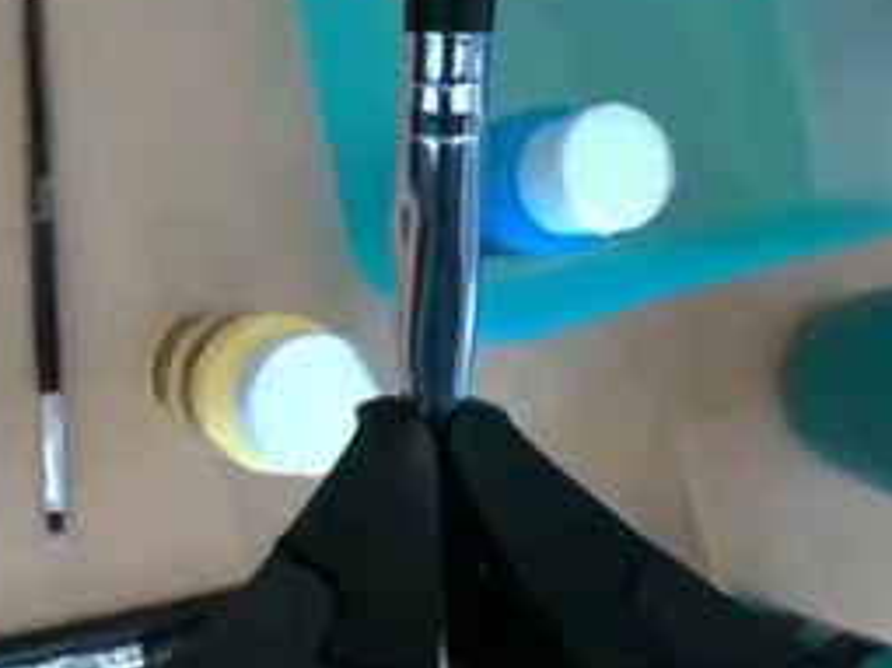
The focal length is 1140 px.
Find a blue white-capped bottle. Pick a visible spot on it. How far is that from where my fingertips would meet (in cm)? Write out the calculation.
Where the fingertips would meet: pixel (445, 455), depth ≈ 10.9 cm
Blue white-capped bottle: pixel (575, 159), depth ≈ 23.5 cm
Forward = object depth - fingertip depth = 23.5 - 10.9 = 12.6 cm
Right of the fingertips ≈ 3.9 cm
Down from the fingertips ≈ -4.0 cm
Total distance = √(forward² + right² + down²) = √(12.6² + 3.9² + (-4.0)²) = 13.8 cm
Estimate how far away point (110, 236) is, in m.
0.30
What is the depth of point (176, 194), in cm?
31.0
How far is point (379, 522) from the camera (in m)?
0.08
